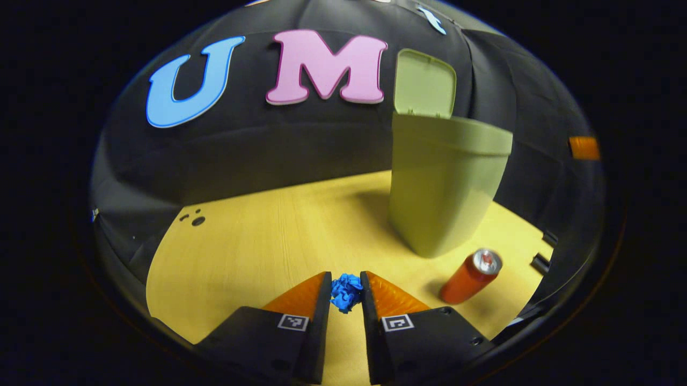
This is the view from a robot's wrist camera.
the spot at pixel [294, 106] distance from lens - 379 millimetres
camera proximity the spot at pixel [395, 177] vs the pale green plastic bin at [443, 187] - The pale green plastic bin at [443, 187]
the orange pop can at [468, 279] depth from viewpoint - 167 millimetres
the spot at pixel [431, 267] camera distance - 279 millimetres
depth at the spot at pixel [330, 151] - 509 millimetres
the spot at pixel [333, 220] behind the spot at pixel [259, 255] (depth) - 115 millimetres
spatial distance the spot at pixel [431, 267] to the orange pop can at [468, 279] - 114 millimetres
depth at the spot at pixel [293, 253] - 322 millimetres
